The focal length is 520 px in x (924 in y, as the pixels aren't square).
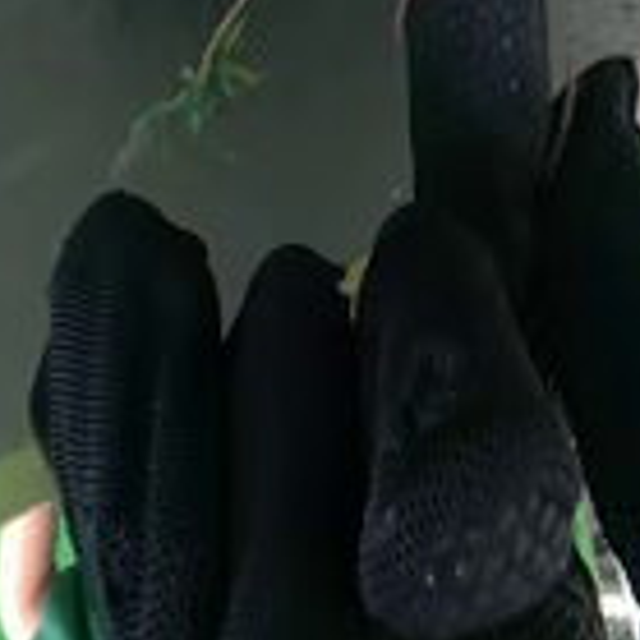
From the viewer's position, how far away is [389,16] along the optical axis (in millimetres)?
149

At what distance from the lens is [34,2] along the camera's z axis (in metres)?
0.101

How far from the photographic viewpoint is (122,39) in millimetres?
116

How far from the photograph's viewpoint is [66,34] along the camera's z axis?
0.359ft

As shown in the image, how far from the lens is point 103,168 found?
0.145m

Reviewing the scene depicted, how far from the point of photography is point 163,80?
0.429 feet
